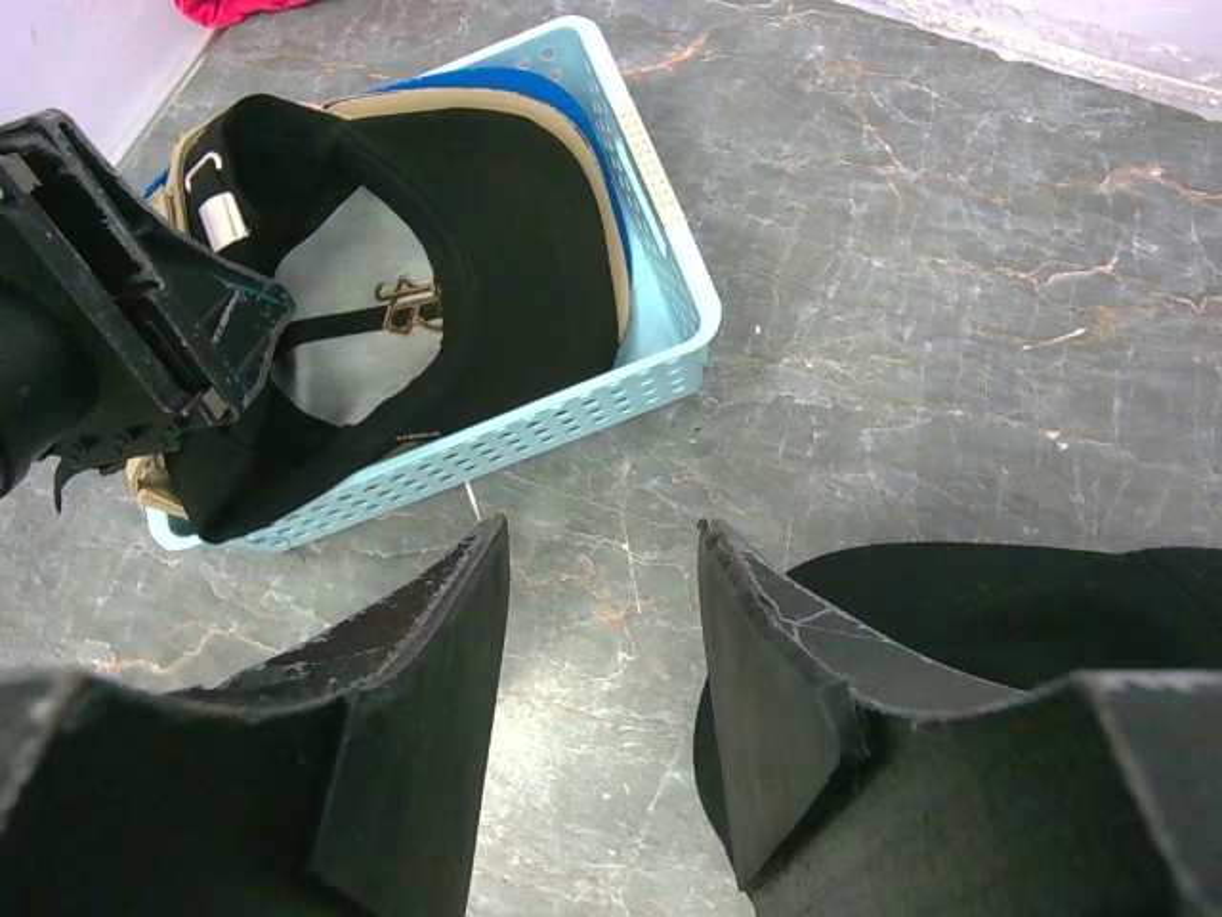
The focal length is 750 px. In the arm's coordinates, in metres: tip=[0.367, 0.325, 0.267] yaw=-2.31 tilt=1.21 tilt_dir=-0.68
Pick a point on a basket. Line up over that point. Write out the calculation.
Basket: at (663, 253)
Spot straight below the gripper: (682, 644)
Error right in the picture ≈ 0.000 m
Error up in the picture ≈ 0.193 m
Picture right, in the arm's axes = (cos(yaw), sin(yaw)) = (cos(-2.31), sin(-2.31)) = (-0.674, -0.739)
Picture up, in the arm's axes = (-sin(yaw), cos(yaw)) = (0.739, -0.674)
Move = error right * picture right + error up * picture up = 0.000 * (-0.674, -0.739) + 0.193 * (0.739, -0.674) = (0.143, -0.130) m
Goal = tip + move = (0.367, 0.325) + (0.143, -0.130) = (0.510, 0.195) m
Length of the move = sqrt(0.143^2 + (-0.130)^2) = 0.193 m
Already lined up (within 0.02 m)? 0.193 >= 0.02, so no
